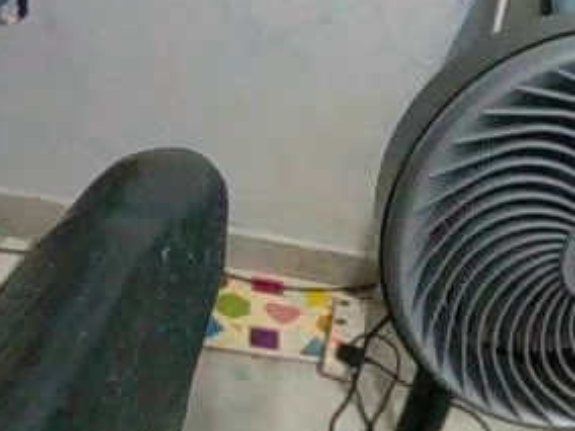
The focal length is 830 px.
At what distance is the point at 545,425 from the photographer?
1.682 ft

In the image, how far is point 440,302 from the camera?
0.479 m

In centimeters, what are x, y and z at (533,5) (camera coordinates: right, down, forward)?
(34.8, -30.0, 112.3)

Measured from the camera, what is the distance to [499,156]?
44.4 cm

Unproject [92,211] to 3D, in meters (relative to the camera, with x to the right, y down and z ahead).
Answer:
(-0.018, -0.001, 0.084)

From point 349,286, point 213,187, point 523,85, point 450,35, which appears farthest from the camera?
point 349,286

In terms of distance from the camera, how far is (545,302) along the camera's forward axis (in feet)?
1.580

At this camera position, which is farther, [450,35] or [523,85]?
[450,35]

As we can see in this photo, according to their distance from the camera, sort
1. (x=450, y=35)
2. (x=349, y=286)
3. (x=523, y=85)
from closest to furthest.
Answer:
(x=523, y=85)
(x=450, y=35)
(x=349, y=286)

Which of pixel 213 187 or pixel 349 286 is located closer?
pixel 213 187

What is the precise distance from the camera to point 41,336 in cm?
6.7

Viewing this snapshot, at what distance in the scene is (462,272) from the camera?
1.556 feet

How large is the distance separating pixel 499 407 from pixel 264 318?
855 mm

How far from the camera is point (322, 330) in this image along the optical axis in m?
1.354

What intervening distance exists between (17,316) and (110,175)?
0.026m

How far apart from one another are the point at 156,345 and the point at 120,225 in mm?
12

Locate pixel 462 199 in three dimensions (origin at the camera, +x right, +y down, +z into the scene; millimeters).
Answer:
(97, -8, 451)

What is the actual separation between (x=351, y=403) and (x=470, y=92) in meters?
0.880

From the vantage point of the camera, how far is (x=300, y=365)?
4.210 ft

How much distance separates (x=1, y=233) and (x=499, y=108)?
1077 mm

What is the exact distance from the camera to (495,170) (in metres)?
0.446

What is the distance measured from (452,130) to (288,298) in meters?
0.985
